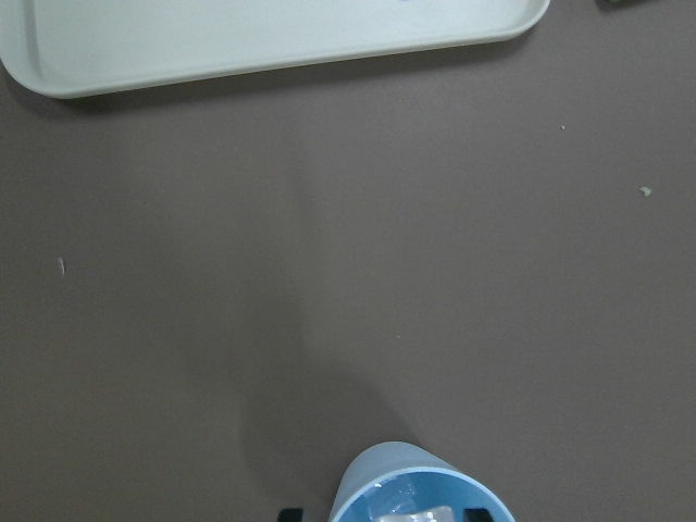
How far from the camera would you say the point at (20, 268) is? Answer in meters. 0.268 m
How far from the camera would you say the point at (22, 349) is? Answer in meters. 0.264 m
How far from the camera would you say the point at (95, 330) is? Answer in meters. 0.266 m
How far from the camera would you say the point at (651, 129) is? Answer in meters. 0.290 m
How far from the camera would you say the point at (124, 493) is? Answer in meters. 0.258 m
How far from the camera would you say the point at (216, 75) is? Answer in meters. 0.278 m
